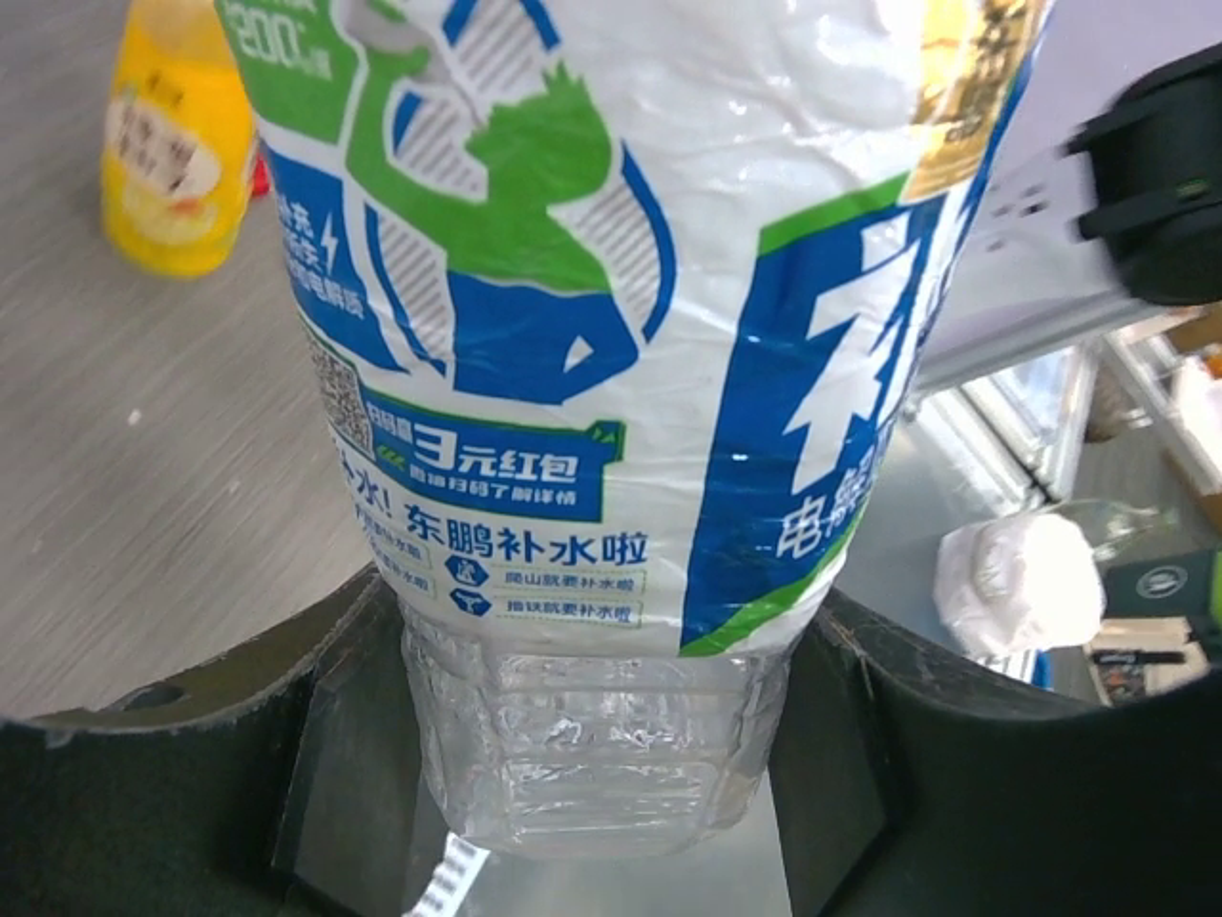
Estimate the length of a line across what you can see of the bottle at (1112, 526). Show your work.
Physical span ≈ 5.8 cm
Edge pixels: (1112, 501), (1112, 558)
Span in pixels = 558 - 501 = 57 px
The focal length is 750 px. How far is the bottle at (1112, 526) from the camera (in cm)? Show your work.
Depth = focal length · physical span / span in pixels = 750 · 5.8 / 57 = 76.3 cm
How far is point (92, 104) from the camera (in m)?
0.433
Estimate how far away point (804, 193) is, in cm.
5.2
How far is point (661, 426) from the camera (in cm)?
6.4
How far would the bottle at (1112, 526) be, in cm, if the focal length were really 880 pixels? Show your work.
Depth = focal length · physical span / span in pixels = 880 · 5.8 / 57 = 89.5 cm
